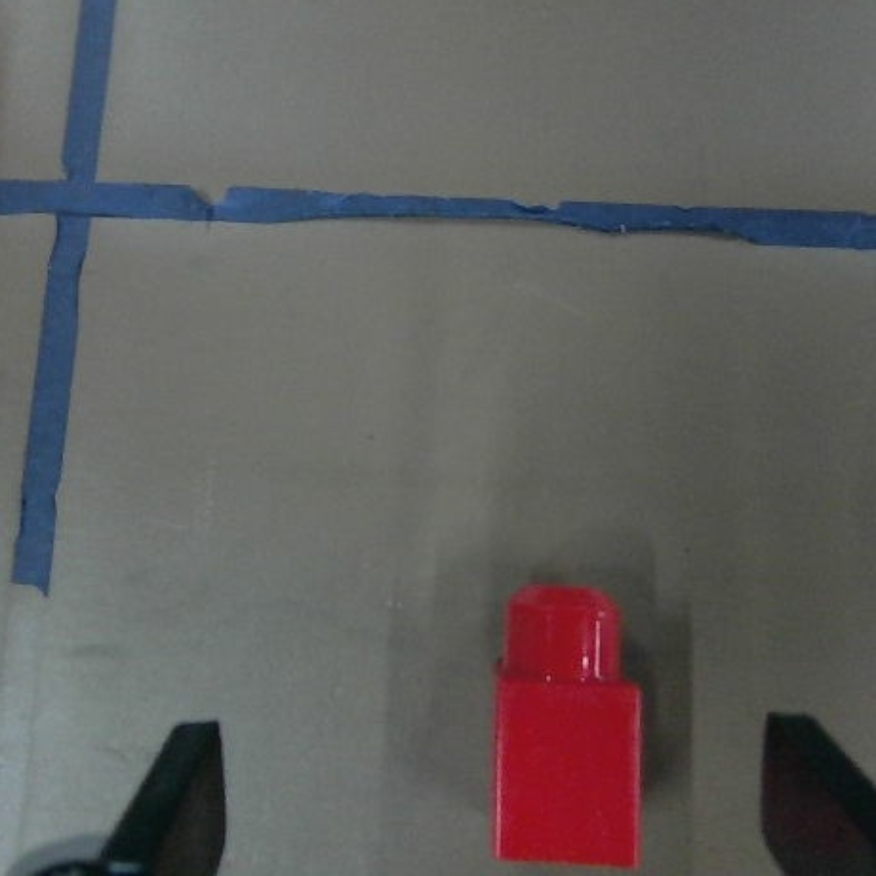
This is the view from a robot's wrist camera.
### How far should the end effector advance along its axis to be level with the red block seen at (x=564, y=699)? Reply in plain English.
Counting only the direction the gripper points, the red block seen at (x=564, y=699) is ahead of the jaw tips by 0.029m.

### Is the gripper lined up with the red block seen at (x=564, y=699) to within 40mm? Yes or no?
yes

